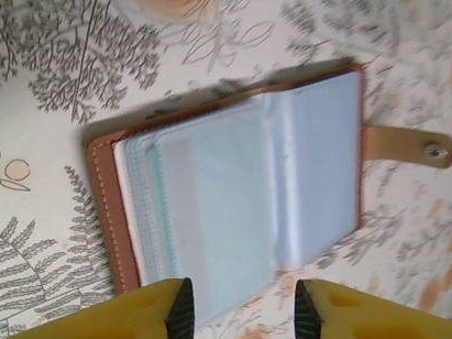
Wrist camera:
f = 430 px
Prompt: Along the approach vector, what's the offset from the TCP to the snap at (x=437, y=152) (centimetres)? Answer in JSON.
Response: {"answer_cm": 14.2}

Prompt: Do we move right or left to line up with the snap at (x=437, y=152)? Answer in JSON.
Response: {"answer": "right"}

